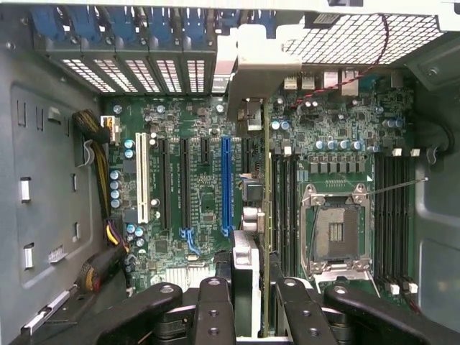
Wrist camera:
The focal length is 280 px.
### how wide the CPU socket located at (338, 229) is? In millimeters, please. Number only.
77

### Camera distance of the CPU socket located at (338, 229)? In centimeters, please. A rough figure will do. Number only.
30

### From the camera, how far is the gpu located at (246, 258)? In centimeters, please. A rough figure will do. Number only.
13

